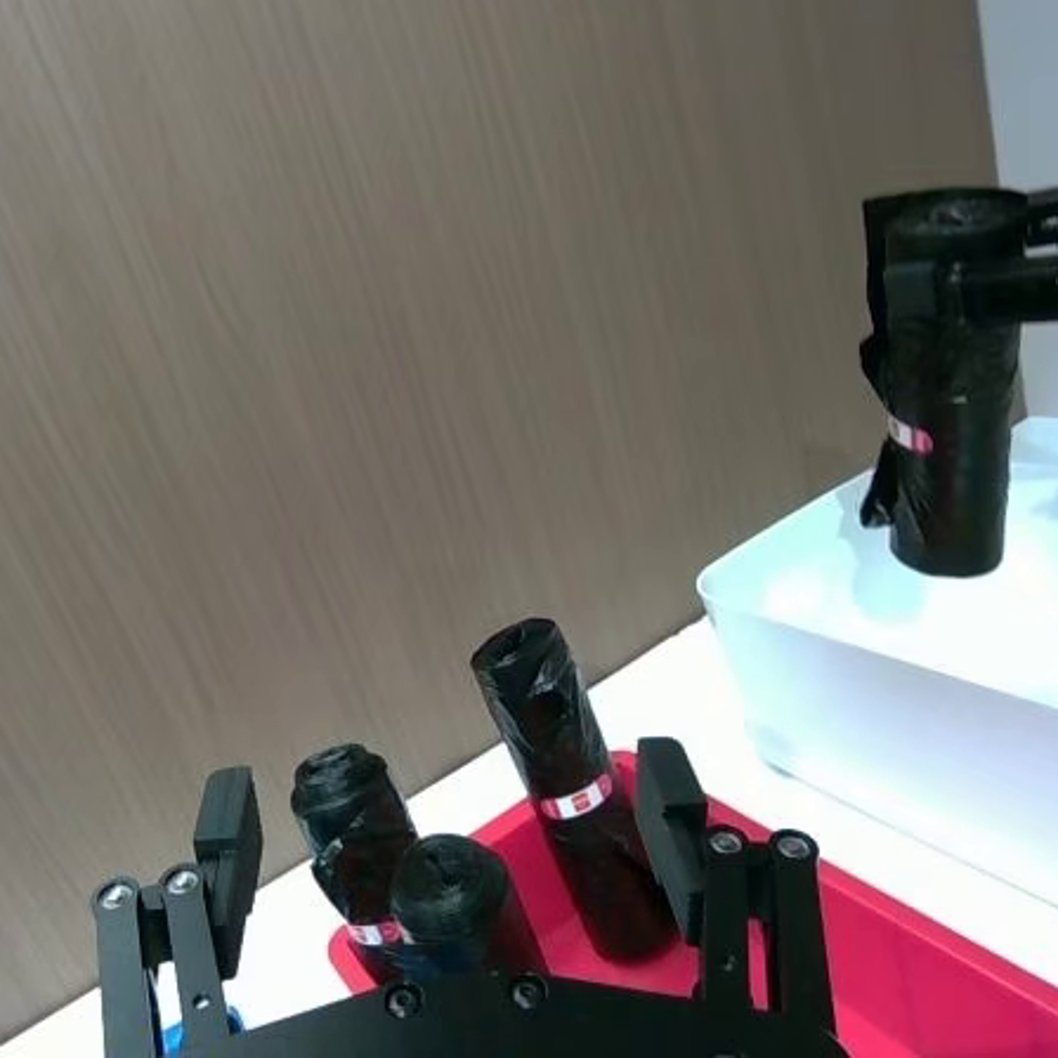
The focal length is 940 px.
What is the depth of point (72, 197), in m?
0.484
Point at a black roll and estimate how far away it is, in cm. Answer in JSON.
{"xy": [527, 669], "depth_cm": 39.8}
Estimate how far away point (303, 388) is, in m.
0.549
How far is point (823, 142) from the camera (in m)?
0.691
